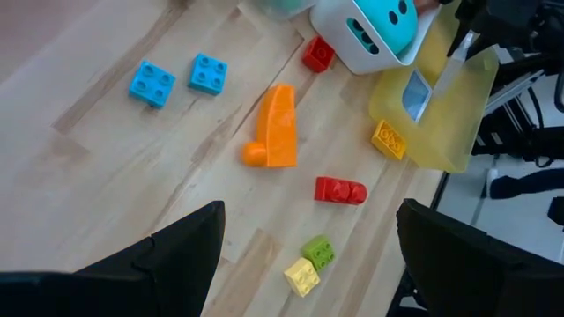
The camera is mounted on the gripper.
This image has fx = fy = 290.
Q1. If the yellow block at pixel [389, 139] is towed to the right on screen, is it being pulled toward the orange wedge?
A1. No.

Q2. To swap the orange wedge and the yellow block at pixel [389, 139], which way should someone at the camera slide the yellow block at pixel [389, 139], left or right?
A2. Left.

